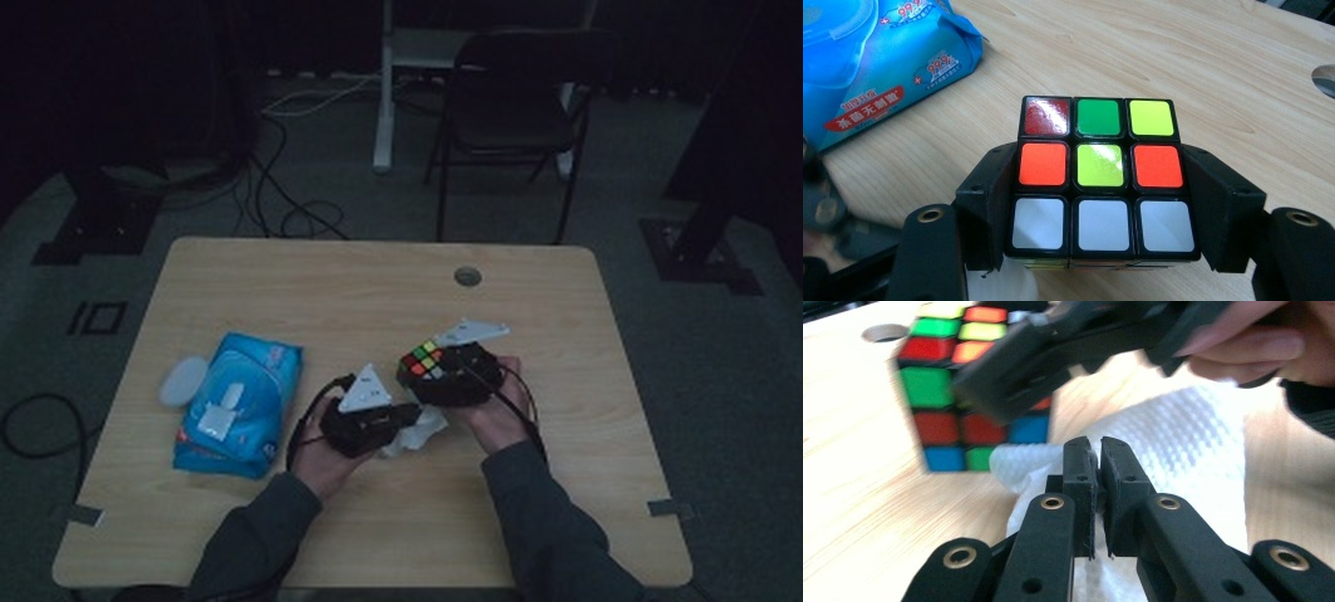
* **depth of the white wipe seen at 1180,444:** 10 cm.
* **the spot at pixel 1136,385 observed depth:** 29 cm.
* **the spot at pixel 1194,531 depth (from camera):** 6 cm.
* **the spot at pixel 1083,323 range from camera:** 8 cm.
* **estimated 3D distance, the white wipe seen at 1180,444 to the spot at pixel 1083,323:** 6 cm.
* **distance between the spot at pixel 961,559 and the spot at pixel 918,578:** 1 cm.
* **lens-to-spot at pixel 918,578 distance:** 5 cm.
* **the spot at pixel 1110,524 camera range:** 8 cm.
